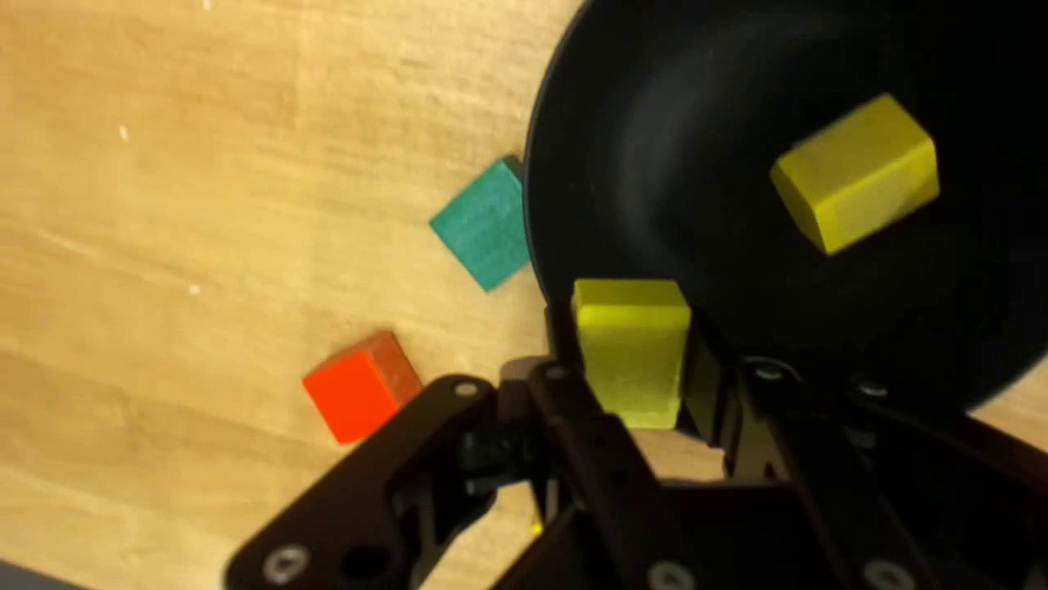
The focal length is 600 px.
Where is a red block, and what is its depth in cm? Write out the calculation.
Location: (351, 398)
Opposite edges: (320, 414), (408, 360)
Apparent size = √((408 − 320)² + (414 − 360)²) = 103 px
True size ≈ 4.5 cm
Depth = focal length × true size ÷ apparent size = 600 × 4.5 ÷ 103 = 26.2 cm
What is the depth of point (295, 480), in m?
0.320
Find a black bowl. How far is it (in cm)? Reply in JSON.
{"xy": [565, 165], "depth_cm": 20.9}
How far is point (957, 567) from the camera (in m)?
0.081
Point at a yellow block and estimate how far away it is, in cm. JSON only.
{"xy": [630, 352], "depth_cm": 15.4}
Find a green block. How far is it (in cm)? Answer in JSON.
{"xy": [484, 230], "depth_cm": 23.4}
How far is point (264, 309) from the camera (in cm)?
29.2
